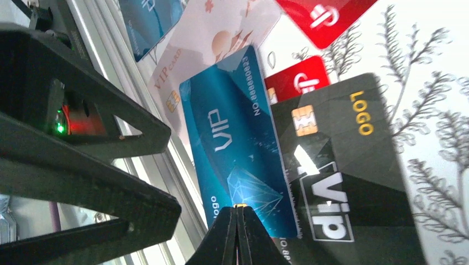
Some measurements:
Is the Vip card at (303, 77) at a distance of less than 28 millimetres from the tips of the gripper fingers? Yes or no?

No

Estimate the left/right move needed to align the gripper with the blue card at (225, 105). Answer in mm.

Left by 8 millimetres

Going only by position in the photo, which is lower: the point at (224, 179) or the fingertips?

The fingertips

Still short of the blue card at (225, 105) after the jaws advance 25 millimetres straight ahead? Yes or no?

Yes

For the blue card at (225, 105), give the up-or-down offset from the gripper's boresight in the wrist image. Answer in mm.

Up by 35 millimetres

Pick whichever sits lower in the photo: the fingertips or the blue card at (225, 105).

The fingertips

